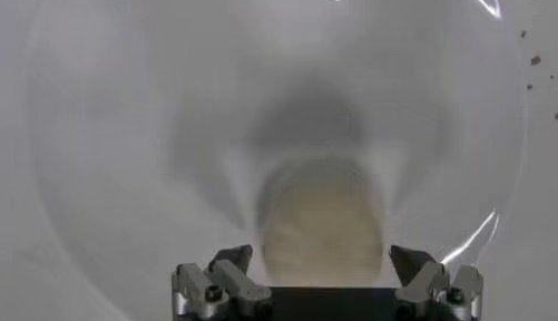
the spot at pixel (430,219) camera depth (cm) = 25.6
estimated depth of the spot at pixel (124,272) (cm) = 24.2
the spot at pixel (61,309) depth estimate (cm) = 24.8
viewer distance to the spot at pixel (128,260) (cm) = 24.2
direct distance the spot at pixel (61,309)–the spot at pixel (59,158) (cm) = 10.1
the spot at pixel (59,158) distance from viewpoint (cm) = 23.1
